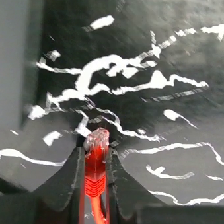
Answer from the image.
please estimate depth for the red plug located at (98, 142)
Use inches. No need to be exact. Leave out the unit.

5

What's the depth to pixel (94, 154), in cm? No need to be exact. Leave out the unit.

14

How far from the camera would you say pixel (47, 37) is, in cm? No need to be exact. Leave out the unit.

12

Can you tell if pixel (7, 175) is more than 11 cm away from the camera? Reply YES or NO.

YES

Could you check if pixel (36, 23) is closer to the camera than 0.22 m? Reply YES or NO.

YES

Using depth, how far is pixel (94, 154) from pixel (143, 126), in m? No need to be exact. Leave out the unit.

0.03

